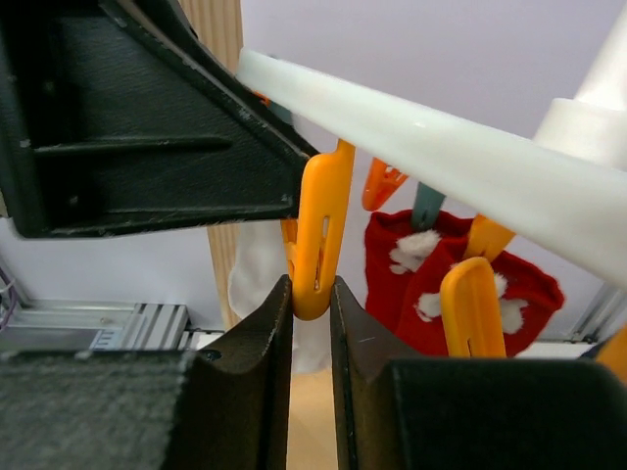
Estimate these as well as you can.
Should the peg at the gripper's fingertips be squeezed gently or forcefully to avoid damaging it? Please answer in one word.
Gently
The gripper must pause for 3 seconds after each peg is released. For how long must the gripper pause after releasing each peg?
The gripper must pause for 3 seconds.
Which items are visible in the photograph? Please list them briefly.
Pegs, white rail, red and white fabric, gripper
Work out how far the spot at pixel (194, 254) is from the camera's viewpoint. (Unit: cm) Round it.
60 centimetres
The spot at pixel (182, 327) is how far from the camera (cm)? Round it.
66 centimetres
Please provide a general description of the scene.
A dark gripper is positioned at a white rail fitted with several coloured pegs, with one peg between its fingertips. Fabric items hang below the rail, including a red one with white patches. A pale wall forms the background.
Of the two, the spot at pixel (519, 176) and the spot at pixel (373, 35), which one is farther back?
The spot at pixel (373, 35)
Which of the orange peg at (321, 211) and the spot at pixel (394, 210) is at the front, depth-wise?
The orange peg at (321, 211)
